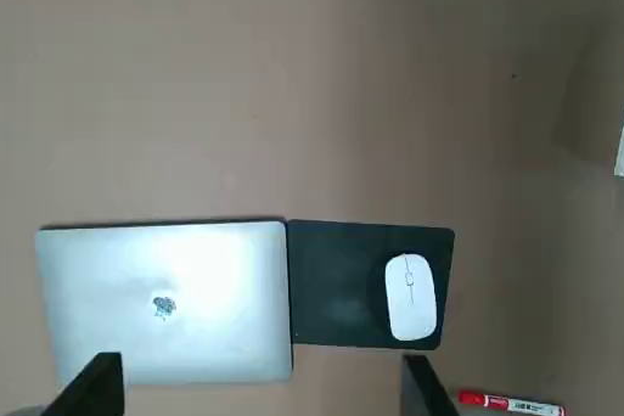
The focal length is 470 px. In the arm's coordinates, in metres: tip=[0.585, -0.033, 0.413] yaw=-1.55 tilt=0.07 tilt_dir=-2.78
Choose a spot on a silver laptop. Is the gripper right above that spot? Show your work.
Silver laptop: at (184, 297)
Going straight down, the gripper lands at: (281, 183)
Gap right in the picture ≈ -0.121 m
Gap up in the picture ≈ -0.140 m
Picture right, in the arm's axes = (cos(yaw), sin(yaw)) = (cos(-1.55), sin(-1.55)) = (0.021, -1.000)
Picture up, in the arm's axes = (-sin(yaw), cos(yaw)) = (1.000, 0.021)
Move = gap right * picture right + gap up * picture up = -0.121 * (0.021, -1.000) + (-0.140) * (1.000, 0.021) = (-0.143, 0.118) m
Goal = tip + move = (0.585, -0.033) + (-0.143, 0.118) = (0.442, 0.085) m
Length of the move = sqrt((-0.143)^2 + 0.118^2) = 0.185 m
Lined up (within 0.02 m)? 0.185 >= 0.02, so no
